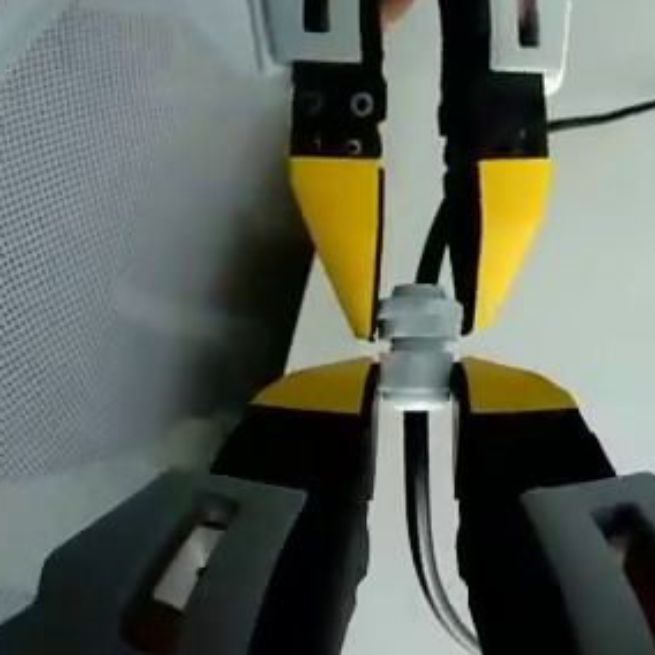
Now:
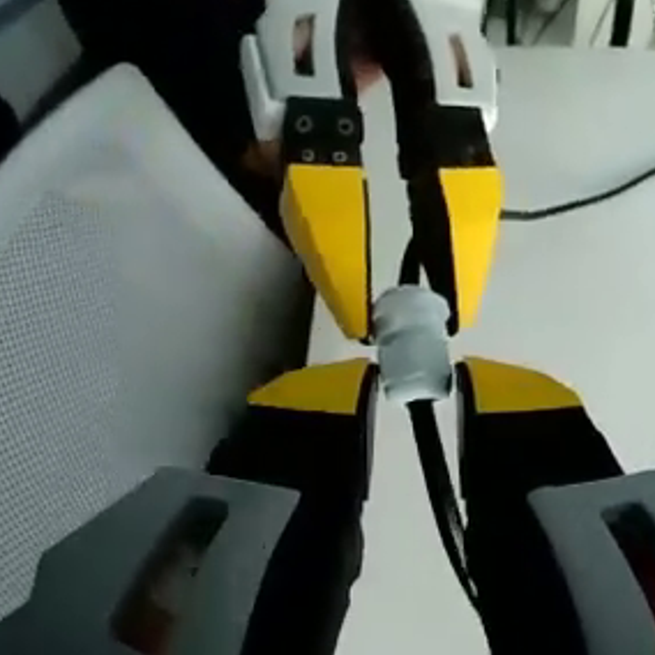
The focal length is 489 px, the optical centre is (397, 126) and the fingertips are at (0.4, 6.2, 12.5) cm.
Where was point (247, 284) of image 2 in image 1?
[274, 138]
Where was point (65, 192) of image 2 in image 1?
[72, 25]
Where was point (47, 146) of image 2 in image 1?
out of view
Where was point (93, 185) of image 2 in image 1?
[107, 14]
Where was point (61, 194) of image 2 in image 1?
[67, 28]
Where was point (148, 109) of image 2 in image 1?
out of view
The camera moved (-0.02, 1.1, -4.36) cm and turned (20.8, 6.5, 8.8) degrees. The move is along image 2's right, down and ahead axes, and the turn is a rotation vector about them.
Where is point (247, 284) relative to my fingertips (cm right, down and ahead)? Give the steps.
Same point in image 1: (274, 138)
Lens distortion: too large to triangulate
Depth ≈ 34.1 cm
Right of the camera ≈ -11.2 cm
Down from the camera ≈ 11.9 cm
From the fingertips = (right, down, depth) − fingertips = (-11.2, 11.9, 34.1) − (0.4, 6.2, 12.5) = (-11.6, 5.7, 21.6) cm
Between the fingers? no
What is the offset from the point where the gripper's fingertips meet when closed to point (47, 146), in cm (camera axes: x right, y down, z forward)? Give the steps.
Same point in image 1: out of view, so can't triangulate
Depth ≈ 23.5 cm
Right of the camera ≈ -20.7 cm
Down from the camera ≈ 1.2 cm
From the fingertips = (right, down, depth) − fingertips = (-20.7, 1.2, 23.5) − (0.4, 6.2, 12.5) = (-21.1, -5.0, 11.0) cm
Between the fingers? no
